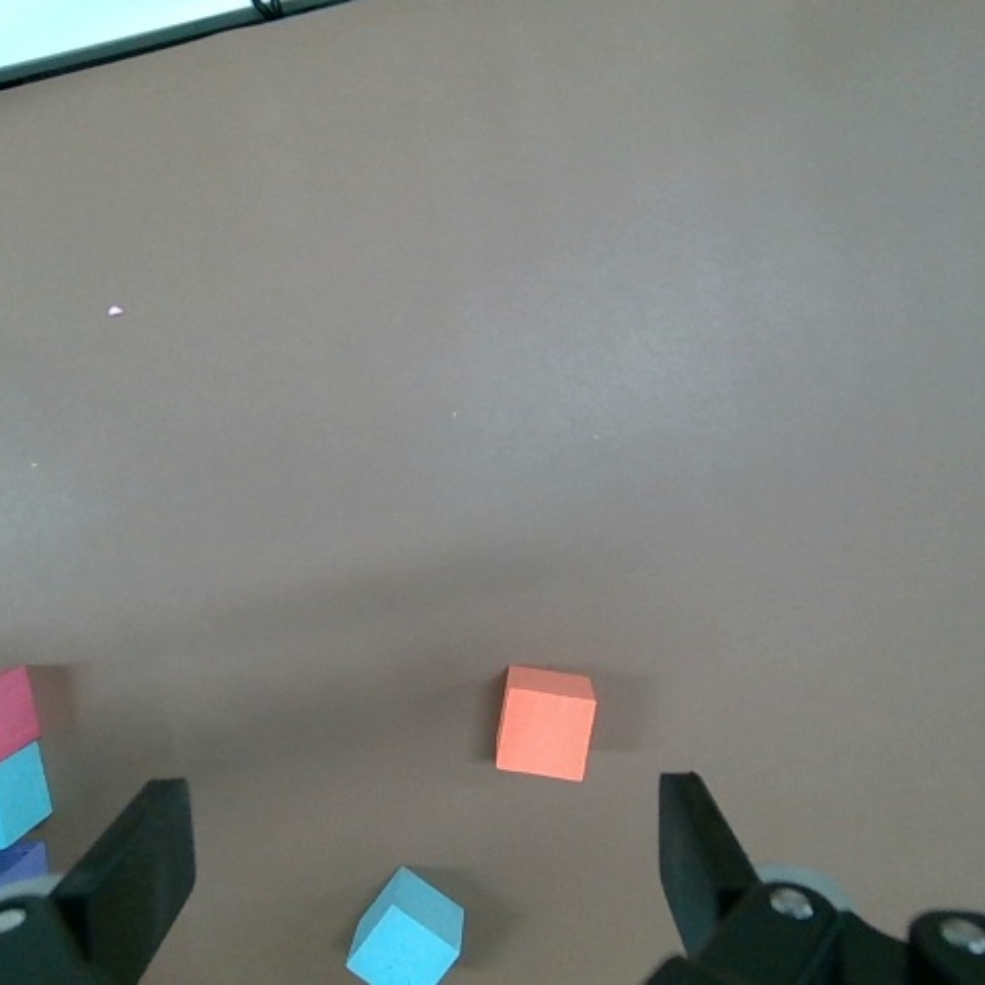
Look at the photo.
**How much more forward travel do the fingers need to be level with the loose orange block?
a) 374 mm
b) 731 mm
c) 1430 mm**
a

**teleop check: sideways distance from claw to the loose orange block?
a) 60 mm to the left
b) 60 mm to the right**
b

